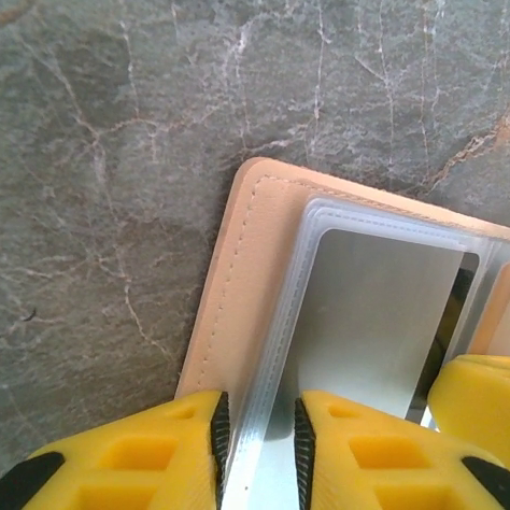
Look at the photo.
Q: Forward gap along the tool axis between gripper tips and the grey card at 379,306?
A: Approximately 19mm.
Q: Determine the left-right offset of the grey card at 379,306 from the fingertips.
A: 29mm to the right.
